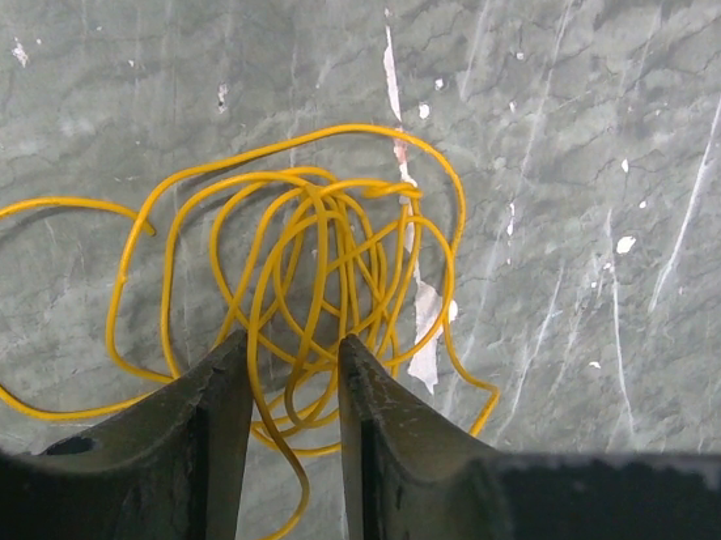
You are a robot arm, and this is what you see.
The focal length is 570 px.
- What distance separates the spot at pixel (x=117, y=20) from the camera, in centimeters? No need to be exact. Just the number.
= 13
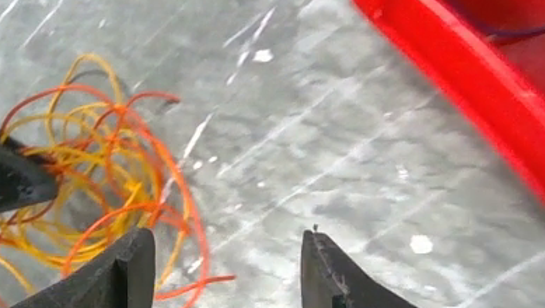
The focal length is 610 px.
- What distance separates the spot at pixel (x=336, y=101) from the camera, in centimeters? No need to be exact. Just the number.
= 27
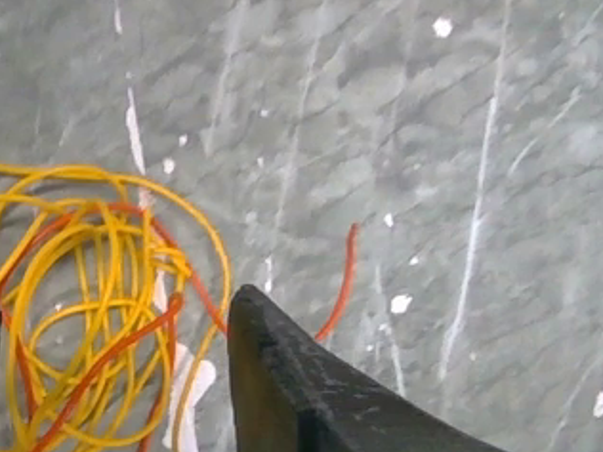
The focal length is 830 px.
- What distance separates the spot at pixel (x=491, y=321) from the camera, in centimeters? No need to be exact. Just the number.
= 31
